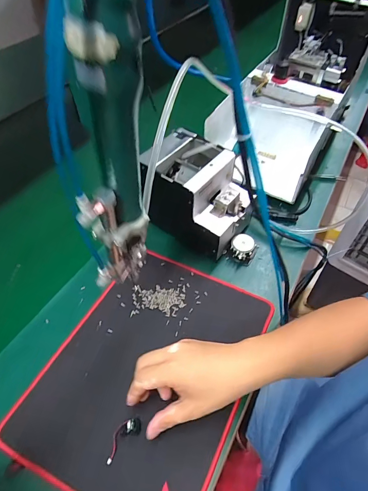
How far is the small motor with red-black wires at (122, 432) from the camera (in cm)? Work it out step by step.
Edges: (141, 422), (106, 461)
True size ≈ 6.7 cm
Size in the image = √((141 − 106)² + (461 − 422)²) = 52 px
Focal length ≈ 310 px
Depth = focal length × true size ÷ size in the image = 310 × 6.7 ÷ 52 = 39.9 cm
